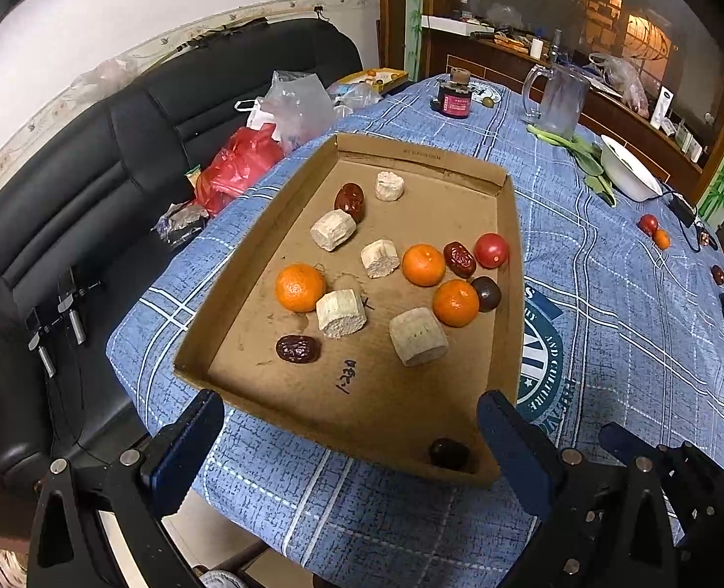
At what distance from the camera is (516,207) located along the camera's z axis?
0.833ft

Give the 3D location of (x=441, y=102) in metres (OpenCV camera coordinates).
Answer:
(0.139, -0.329, 0.426)

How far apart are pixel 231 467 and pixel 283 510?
0.144ft

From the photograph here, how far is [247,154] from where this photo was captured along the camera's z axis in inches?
24.63

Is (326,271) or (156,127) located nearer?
(326,271)

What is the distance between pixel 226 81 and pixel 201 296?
0.984 m

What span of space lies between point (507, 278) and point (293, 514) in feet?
0.778

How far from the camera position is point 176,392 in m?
0.180

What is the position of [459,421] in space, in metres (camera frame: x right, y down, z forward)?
(0.066, 0.085, 0.182)

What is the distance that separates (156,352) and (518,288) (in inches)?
11.22

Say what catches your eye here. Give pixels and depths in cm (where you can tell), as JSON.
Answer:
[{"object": "group", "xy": [300, 287], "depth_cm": 19.9}, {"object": "dark round fruit", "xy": [487, 294], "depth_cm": 21.8}, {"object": "worktop", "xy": [619, 345]}, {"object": "red tomato", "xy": [490, 250], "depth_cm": 23.8}]

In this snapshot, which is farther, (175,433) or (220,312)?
(220,312)

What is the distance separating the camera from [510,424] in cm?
8.2

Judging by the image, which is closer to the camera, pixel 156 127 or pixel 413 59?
pixel 156 127

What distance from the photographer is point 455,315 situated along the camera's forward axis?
0.206m

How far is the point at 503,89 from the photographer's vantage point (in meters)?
0.538

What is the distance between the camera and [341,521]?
14.2 cm

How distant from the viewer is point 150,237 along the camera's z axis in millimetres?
764
